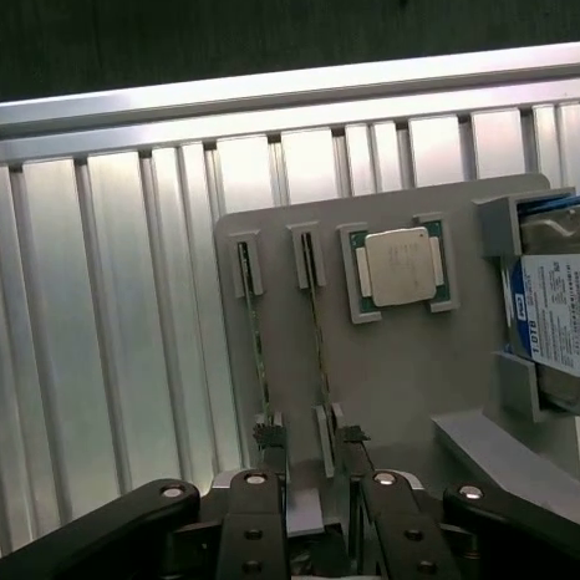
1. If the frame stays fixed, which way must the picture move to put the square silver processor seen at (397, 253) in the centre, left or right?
Left
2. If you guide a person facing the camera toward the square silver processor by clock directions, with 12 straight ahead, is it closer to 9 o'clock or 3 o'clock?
9 o'clock
